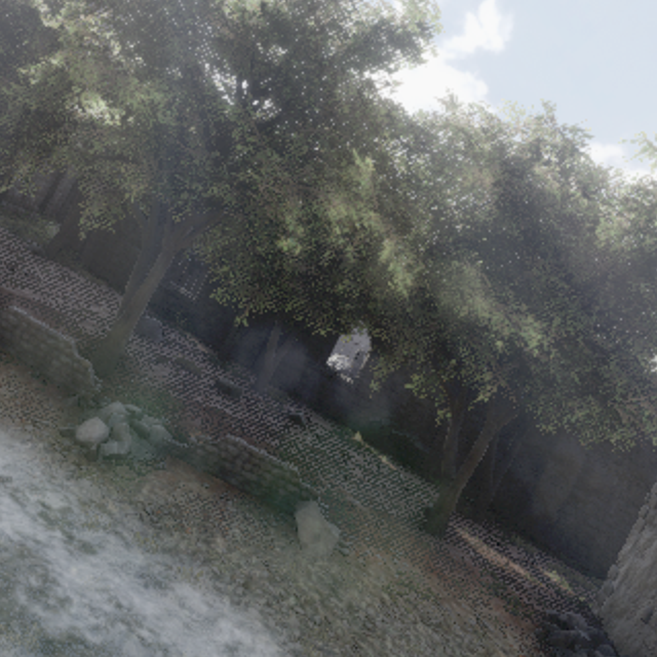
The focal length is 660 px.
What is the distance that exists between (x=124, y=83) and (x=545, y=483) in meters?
22.6

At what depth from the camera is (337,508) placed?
52.3 feet

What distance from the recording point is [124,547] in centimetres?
1141

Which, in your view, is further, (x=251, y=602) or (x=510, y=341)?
(x=510, y=341)

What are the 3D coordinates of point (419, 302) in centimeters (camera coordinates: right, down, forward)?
(271, -75, 1888)

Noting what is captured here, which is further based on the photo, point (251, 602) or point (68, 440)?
point (68, 440)

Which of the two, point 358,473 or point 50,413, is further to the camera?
point 358,473

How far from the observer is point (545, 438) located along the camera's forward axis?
2792cm

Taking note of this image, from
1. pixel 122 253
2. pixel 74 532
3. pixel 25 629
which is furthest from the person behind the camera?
pixel 122 253

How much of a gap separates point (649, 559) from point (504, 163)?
456 inches

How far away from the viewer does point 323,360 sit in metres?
29.7

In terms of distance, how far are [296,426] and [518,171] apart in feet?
38.0

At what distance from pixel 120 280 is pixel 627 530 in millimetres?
25258

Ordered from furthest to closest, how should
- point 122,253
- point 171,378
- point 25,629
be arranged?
point 122,253, point 171,378, point 25,629

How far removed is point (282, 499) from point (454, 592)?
15.2 feet

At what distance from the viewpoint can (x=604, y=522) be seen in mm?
27423

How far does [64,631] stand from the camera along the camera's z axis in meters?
9.34

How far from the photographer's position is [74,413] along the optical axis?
569 inches

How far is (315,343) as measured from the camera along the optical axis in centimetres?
2979

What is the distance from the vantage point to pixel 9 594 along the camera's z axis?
31.1 ft

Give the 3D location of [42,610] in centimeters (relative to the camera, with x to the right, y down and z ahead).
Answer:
(-392, 390, 949)

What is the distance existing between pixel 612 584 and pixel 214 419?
1273cm

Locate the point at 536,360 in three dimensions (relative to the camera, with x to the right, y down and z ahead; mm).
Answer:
(5336, 804, 16300)
